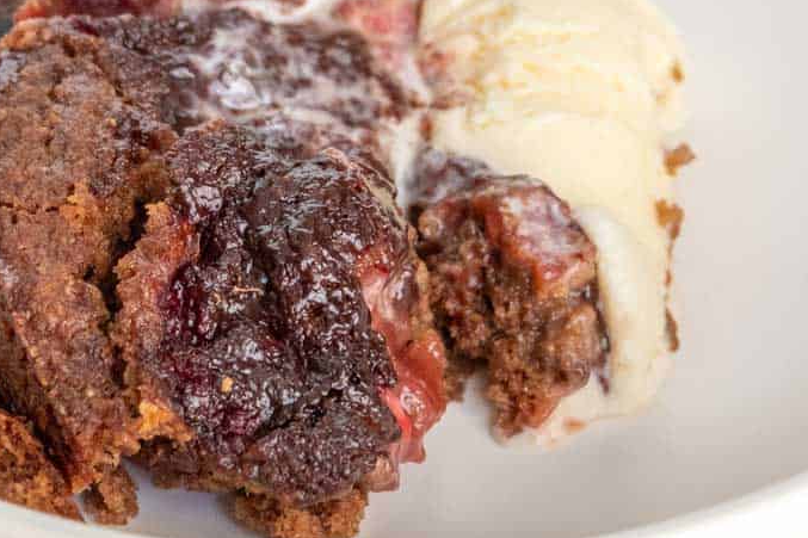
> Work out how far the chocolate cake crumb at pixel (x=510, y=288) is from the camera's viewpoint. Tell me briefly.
About 43.7 cm from the camera.
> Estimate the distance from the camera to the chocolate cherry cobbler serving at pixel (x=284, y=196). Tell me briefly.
Roughly 42.7 cm from the viewpoint.
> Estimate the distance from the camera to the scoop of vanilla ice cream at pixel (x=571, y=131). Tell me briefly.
Somewhere near 45.5 cm.
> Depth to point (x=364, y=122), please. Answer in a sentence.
It's roughly 45.7 cm from the lens.
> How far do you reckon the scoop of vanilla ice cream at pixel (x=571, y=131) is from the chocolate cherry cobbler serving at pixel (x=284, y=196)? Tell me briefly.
About 4.6 cm, straight-line.
